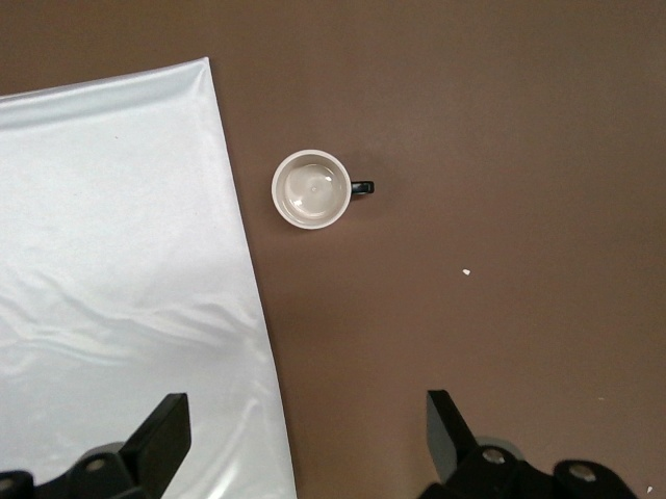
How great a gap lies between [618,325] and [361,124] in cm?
48.5

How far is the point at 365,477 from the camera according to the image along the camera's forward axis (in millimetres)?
633

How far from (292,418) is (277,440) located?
42 mm

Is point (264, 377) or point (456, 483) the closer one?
point (456, 483)

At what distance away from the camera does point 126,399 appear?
61.1 cm

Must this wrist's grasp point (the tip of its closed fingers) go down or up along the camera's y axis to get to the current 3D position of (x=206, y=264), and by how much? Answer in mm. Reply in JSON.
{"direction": "up", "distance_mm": 40}

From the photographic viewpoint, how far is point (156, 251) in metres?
0.578

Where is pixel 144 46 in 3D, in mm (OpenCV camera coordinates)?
(-259, -277, 539)

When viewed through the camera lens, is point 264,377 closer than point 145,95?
No

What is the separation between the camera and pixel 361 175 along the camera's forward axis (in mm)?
566

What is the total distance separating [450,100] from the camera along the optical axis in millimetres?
550

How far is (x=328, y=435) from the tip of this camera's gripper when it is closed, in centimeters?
51.1

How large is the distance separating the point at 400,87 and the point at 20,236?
1.899 ft

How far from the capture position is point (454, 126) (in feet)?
1.823

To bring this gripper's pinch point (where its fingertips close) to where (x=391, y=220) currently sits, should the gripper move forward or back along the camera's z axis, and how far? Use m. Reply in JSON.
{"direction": "forward", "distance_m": 0.412}

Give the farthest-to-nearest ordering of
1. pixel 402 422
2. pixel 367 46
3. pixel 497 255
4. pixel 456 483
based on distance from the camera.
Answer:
pixel 402 422 → pixel 497 255 → pixel 367 46 → pixel 456 483

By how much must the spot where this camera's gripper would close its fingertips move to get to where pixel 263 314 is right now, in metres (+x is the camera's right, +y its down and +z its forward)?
(-0.095, 0.033, 0.429)

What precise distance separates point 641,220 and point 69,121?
0.821 m

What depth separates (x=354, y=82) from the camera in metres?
0.547

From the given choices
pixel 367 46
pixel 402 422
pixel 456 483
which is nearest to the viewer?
pixel 456 483

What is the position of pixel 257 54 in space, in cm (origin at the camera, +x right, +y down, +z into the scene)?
(-10.5, -26.6, 54.2)

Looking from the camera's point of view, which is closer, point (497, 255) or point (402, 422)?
point (497, 255)

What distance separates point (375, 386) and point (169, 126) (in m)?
0.480

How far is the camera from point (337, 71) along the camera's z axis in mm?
545

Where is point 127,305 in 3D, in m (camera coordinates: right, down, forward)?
(-0.306, 0.079, 0.589)

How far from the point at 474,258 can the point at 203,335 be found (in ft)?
1.355

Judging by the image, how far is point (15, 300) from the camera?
1.926 feet
